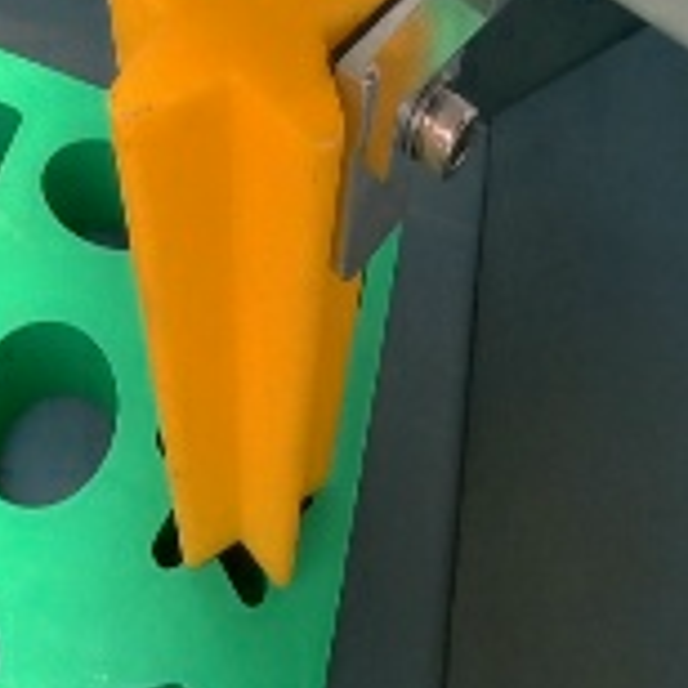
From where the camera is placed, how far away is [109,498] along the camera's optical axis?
9.02 inches

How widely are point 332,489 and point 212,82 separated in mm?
161

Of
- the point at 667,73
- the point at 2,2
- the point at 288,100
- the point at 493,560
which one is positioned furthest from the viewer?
the point at 2,2

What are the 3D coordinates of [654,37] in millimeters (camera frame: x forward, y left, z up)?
(339, -144, 108)

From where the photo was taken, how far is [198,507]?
178 millimetres

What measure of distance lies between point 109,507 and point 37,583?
0.093 feet

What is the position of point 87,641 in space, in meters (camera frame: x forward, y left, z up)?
(0.213, 0.080, -0.070)

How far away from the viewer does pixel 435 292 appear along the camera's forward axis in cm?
34.8

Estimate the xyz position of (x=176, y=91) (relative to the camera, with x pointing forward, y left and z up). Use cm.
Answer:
(10.1, 2.5, 2.9)

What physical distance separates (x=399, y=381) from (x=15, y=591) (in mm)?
178

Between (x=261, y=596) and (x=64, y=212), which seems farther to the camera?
(x=64, y=212)

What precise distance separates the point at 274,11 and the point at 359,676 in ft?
0.704

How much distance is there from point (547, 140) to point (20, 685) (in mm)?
294

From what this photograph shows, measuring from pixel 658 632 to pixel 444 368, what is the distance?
0.401 feet

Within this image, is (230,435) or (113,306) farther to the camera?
(113,306)

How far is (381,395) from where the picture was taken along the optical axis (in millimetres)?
322

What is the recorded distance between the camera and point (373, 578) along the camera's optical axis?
292 mm

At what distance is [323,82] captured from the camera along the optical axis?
0.348 feet

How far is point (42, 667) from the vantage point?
207 mm

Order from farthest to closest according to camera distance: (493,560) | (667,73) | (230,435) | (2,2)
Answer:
(2,2) → (667,73) → (493,560) → (230,435)

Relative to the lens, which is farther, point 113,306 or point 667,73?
point 667,73

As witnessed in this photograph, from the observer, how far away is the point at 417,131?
113 mm

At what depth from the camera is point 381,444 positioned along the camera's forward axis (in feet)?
1.028
